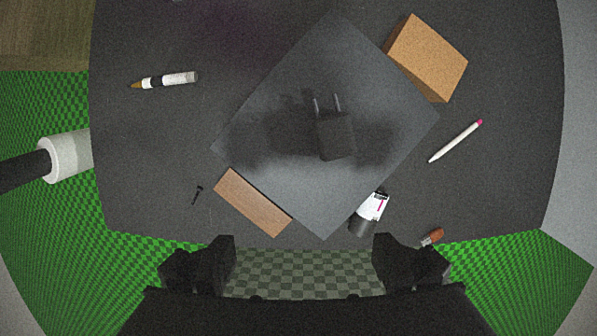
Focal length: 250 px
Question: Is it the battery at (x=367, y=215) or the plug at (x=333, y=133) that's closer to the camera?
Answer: The plug.

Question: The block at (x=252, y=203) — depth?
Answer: 0.302 metres.

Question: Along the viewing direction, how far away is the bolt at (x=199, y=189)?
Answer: 0.311 metres.

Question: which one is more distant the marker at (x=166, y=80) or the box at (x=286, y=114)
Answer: The marker.

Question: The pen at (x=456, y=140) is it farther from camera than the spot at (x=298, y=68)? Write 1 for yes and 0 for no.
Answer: 1

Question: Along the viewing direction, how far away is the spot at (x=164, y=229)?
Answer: 0.338 metres.

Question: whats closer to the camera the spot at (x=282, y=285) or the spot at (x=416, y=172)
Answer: The spot at (x=416, y=172).

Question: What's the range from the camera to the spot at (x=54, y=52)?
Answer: 0.659 metres.

